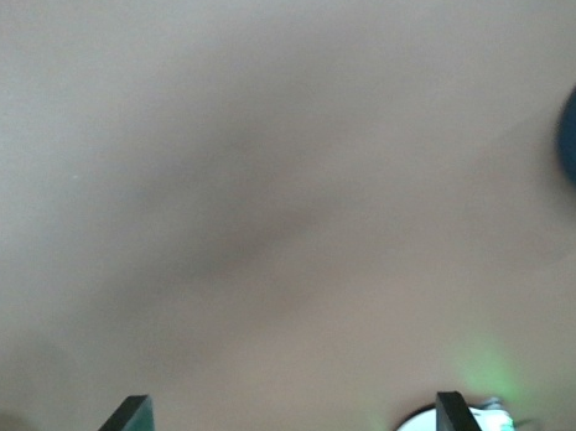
<question>The spot at pixel (34, 171) or the spot at pixel (551, 280): which one is farther away from the camera?</question>
<answer>The spot at pixel (551, 280)</answer>
<question>Give an estimate of the distance between the spot at pixel (269, 269) and the spot at pixel (265, 53).</question>
<answer>8.4 inches</answer>
<question>Taking 10 inches as the threshold, is the spot at pixel (348, 178) beyond it from the camera?</question>
<answer>Yes</answer>
<question>How long would a straight line from the spot at pixel (34, 171) to the spot at pixel (348, 178) be?</question>
<answer>11.2 inches</answer>
<question>Does the spot at pixel (265, 53) lie beyond 29 inches of the camera?</question>
<answer>No</answer>
